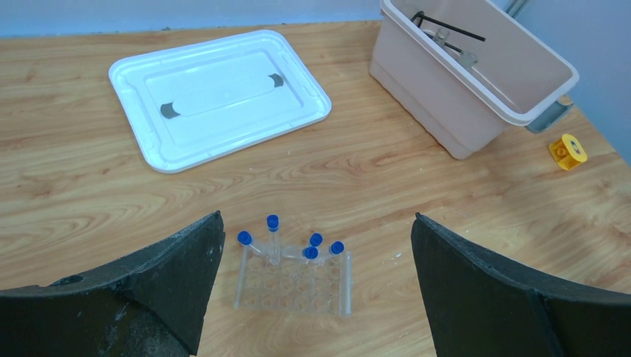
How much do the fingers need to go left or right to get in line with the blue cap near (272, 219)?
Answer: Roughly 5.1 centimetres left.
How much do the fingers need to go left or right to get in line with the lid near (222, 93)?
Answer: Roughly 16.0 centimetres left.
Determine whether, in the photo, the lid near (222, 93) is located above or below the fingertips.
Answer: The lid near (222, 93) appears above the fingertips in the photo.
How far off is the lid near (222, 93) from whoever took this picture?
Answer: Estimated at 51.7 centimetres.
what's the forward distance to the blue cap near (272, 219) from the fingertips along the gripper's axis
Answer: Roughly 10.6 centimetres.
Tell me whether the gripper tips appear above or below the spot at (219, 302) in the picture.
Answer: The gripper tips appear above the spot at (219, 302) in the picture.
